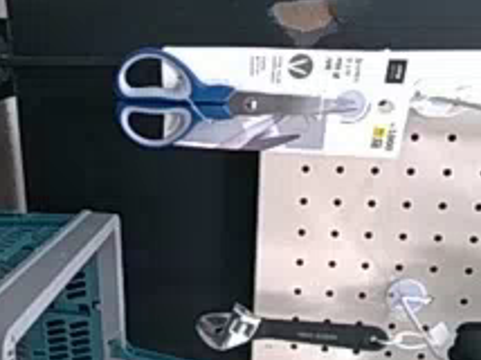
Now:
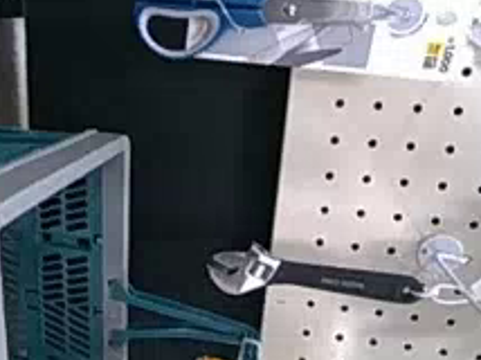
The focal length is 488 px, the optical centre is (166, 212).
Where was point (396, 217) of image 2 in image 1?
[364, 265]
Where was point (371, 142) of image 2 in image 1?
[336, 203]
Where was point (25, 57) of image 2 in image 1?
[19, 133]
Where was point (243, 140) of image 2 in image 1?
[223, 198]
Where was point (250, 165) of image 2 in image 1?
[231, 220]
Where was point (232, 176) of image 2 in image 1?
[215, 231]
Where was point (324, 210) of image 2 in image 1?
[299, 262]
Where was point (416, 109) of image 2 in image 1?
[374, 171]
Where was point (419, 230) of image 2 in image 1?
[385, 276]
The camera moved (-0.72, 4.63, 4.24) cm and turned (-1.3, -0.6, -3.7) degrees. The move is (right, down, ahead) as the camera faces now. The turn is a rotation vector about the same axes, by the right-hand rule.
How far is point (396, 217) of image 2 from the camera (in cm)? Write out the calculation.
In image 1: (364, 265)
Lens distortion: small
Without the rotation = (364, 265) rotated by (1.3, 0.6, 3.7) degrees = (366, 267)
Shift in y = 267 - 217 = 50 px
Pixels from centre = 267 - 212 = 55 px
Depth = (focal length * move down - pixels from centre * move ahead) / shift = (488 * 4.63 - 55 * 4.24) / 50 = (2259.44 - 233.2) / 50 = 2026.24 / 50 = 40.5 cm
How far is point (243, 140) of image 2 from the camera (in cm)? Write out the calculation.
In image 1: (223, 198)
Lens distortion: small
Without the rotation = (223, 198) rotated by (1.3, 0.6, 3.7) degrees = (229, 191)
Shift in y = 191 - 140 = 51 px
Pixels from centre = 191 - 212 = -21 px
Depth = (focal length * move down - pixels from centre * move ahead) / shift = (488 * 4.63 - (-21) * 4.24) / 51 = (2259.44 - (-89.04)) / 51 = 2348.48 / 51 = 46.0 cm
